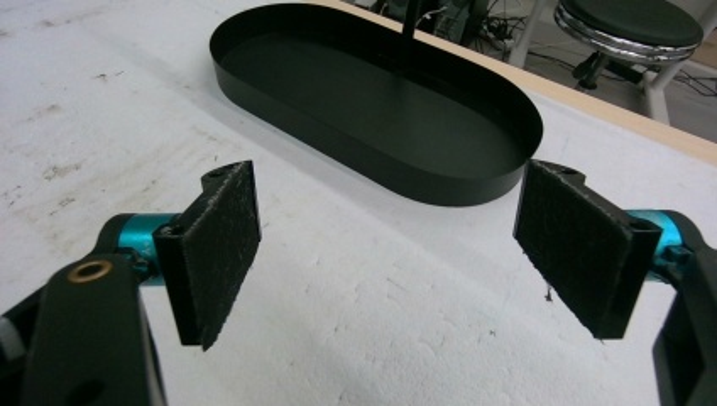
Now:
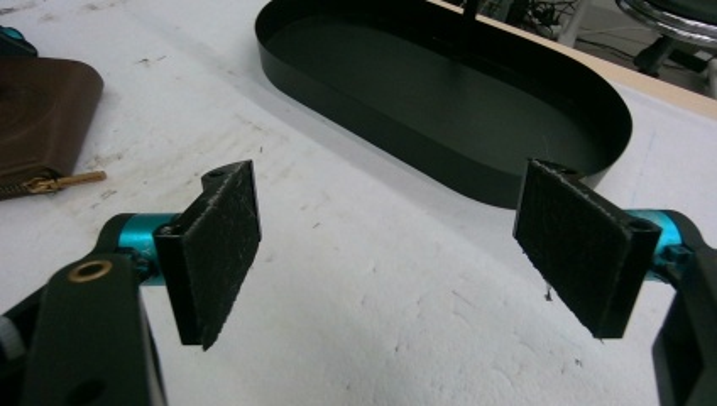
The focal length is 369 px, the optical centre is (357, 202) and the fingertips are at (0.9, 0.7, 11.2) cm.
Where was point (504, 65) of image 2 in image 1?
[441, 79]
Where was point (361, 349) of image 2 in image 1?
[304, 330]
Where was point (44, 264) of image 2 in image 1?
[4, 269]
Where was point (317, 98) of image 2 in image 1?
[269, 111]
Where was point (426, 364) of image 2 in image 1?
[362, 341]
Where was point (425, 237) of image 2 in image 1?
[364, 232]
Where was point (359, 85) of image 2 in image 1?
[309, 98]
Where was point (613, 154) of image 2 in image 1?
[526, 157]
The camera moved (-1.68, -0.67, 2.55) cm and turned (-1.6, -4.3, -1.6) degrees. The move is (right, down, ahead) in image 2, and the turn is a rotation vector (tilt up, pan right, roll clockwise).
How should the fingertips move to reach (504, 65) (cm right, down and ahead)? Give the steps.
Match in image 1: (441, 79)
Lens distortion: small
Corrected for the turn = (441, 79) rotated by (1.6, 4.3, 1.6) degrees = (475, 68)
Parallax in x = 475 - 504 = -29 px
Pixels from centre = 475 - 357 = 118 px
Depth = (focal length * move right - pixels from centre * move ahead) / parallax = (369 * (-1.68) - 118 * 2.55) / (-29) = (-619.92 - 300.9) / (-29) = -920.82 / (-29) = 31.8 cm
Right of the camera ≈ 12.8 cm
Down from the camera ≈ -11.9 cm
From the fingertips = (right, down, depth) - fingertips = (12.8, -11.9, 31.8) - (0.9, 0.7, 11.2) = (11.9, -12.6, 20.6) cm
Between the fingers? no
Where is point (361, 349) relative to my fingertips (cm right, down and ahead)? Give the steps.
Match in image 1: (304, 330)
Lens distortion: small
Corrected for the turn = (304, 330) rotated by (1.6, 4.3, 1.6) degrees = (329, 316)
Parallax in y = 316 - 349 = -33 px
Pixels from centre = 316 - 202 = 114 px
Depth = (focal length * move down - pixels from centre * move ahead) / parallax = (369 * (-0.67) - 114 * 2.55) / (-33) = (-247.23 - 290.7) / (-33) = -537.93 / (-33) = 16.3 cm
Right of the camera = (x - centre x) * depth / focal length = (361 - 357) * 16.3 / 369 = 0.2 cm
Down from the camera = (y - centre y) * depth / focal length = (349 - 202) * 16.3 / 369 = 6.5 cm
From the fingertips = (right, down, depth) - fingertips = (0.2, 6.5, 16.3) - (0.9, 0.7, 11.2) = (-0.7, 5.8, 5.1) cm
Between the fingers? no
